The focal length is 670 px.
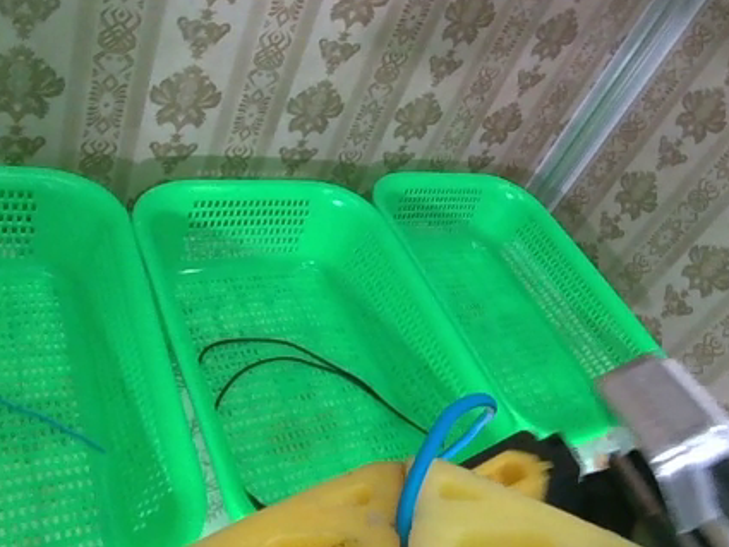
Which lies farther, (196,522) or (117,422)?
(117,422)

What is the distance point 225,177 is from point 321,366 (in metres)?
0.234

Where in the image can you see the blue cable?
(443,429)

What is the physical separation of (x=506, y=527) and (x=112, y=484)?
503 mm

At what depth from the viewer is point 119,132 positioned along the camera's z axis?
0.635 metres

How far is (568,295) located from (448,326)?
0.871 feet

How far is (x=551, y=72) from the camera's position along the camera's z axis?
836mm

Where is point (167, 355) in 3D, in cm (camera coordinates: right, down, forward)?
(-14.5, 6.0, 50.1)

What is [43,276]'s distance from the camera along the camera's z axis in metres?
0.622

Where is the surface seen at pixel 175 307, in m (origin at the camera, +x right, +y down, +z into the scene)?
(-0.149, 0.027, 0.538)

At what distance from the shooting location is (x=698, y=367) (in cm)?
83.7

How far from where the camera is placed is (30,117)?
1.919 feet

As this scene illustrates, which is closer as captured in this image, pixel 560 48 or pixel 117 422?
pixel 117 422

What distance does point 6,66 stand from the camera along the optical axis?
1.781 feet

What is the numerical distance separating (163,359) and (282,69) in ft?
1.039

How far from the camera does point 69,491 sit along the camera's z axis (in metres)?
0.504

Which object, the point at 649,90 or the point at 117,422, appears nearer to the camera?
the point at 117,422

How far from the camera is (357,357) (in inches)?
27.61
